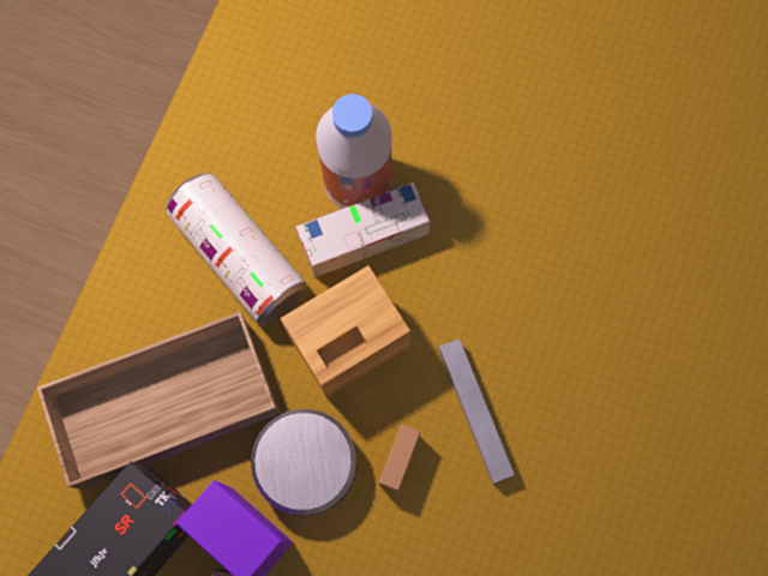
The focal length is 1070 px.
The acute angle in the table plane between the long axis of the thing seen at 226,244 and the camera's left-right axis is 50°.
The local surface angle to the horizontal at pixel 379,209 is 0°.
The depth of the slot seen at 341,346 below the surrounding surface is 0.7 in.
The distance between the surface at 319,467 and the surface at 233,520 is 3.8 in.
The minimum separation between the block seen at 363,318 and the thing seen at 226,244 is 0.6 in.
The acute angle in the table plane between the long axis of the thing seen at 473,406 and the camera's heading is 19°.
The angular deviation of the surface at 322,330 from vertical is 90°.
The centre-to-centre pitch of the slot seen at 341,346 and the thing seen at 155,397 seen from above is 6.1 in.
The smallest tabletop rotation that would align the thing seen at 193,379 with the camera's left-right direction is 21°.
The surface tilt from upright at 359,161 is 30°.
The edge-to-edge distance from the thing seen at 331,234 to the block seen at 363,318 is 1.0 in.
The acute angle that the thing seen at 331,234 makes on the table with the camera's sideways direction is 22°.
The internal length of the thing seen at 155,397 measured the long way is 6.7 in.
